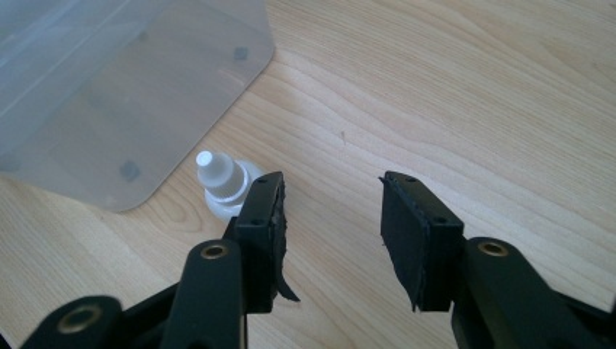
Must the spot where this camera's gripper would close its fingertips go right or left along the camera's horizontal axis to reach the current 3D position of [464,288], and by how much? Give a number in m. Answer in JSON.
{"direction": "right", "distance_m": 0.025}

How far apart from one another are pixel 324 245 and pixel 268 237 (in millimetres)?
116

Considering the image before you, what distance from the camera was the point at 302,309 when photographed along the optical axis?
17.3 centimetres

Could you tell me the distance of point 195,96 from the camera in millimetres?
193

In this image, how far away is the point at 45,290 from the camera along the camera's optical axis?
0.193 metres

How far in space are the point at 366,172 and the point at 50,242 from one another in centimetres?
21.1

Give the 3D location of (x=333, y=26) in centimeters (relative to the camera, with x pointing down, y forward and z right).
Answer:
(-11.5, 24.5, 2.0)

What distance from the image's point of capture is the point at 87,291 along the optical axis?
0.624 feet

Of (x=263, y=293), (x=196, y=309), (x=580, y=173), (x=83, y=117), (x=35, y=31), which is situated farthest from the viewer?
(x=580, y=173)

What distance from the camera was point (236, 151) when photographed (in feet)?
0.701

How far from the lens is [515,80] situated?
20.9 cm

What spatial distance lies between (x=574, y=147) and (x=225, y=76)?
0.722 feet

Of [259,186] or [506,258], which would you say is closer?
[506,258]

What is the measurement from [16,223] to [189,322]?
0.241 m

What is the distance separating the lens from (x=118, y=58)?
139 millimetres

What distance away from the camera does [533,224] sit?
17.5 centimetres

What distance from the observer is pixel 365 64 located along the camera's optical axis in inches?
8.98

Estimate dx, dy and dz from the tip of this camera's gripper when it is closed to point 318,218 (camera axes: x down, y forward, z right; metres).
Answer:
(0.020, 0.078, -0.002)

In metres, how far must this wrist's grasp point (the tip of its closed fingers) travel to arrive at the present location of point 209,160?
0.047

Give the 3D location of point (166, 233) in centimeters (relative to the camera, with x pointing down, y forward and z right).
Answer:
(3.7, 19.8, -8.9)

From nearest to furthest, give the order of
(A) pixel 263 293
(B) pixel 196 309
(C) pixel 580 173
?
(B) pixel 196 309, (A) pixel 263 293, (C) pixel 580 173

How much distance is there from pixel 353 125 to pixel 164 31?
122mm

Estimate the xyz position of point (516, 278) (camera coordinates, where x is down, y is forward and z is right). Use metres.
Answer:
(0.019, 0.059, 0.039)

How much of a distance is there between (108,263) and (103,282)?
0.011 meters

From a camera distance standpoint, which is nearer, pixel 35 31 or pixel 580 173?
pixel 35 31

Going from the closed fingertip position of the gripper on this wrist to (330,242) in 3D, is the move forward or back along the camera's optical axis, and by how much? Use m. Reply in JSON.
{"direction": "forward", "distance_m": 0.072}

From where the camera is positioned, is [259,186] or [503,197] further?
[503,197]
